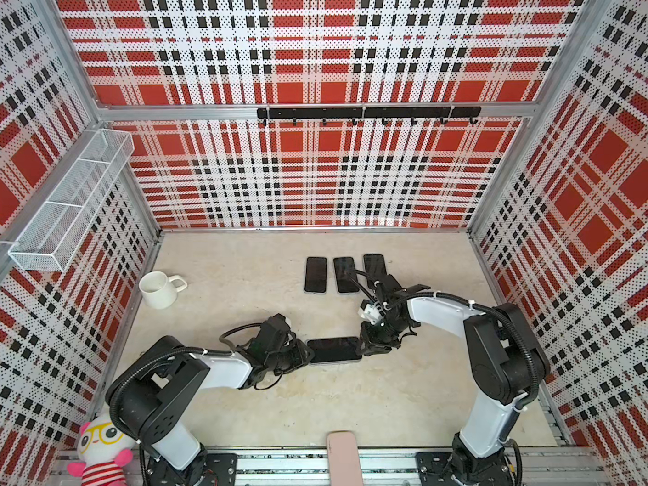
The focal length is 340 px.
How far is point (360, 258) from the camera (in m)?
1.154
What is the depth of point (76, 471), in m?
0.703
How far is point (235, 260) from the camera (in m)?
1.170
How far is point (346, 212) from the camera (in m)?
1.258
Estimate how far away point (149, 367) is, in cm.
48.7
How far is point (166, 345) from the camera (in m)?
0.512
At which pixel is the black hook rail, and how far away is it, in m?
(443, 113), 0.898 m
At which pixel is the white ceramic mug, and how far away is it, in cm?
(158, 290), 97.4 cm
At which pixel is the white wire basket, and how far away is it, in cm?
(48, 239), 69.7 cm
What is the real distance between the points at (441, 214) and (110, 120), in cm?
110.0
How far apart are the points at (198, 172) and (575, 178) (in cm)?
104.2
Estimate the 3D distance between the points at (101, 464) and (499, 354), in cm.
79.5
